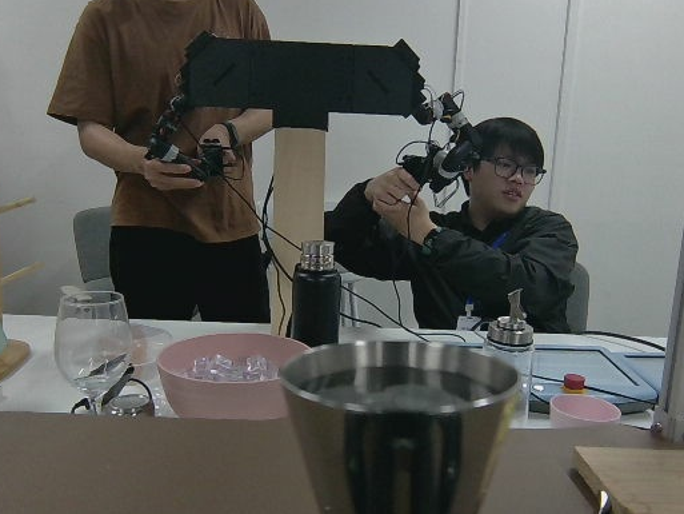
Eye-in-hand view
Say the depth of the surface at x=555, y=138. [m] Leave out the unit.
2.5
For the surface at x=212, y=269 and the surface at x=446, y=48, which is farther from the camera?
surface at x=446, y=48
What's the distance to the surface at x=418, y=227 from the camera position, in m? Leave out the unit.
1.3
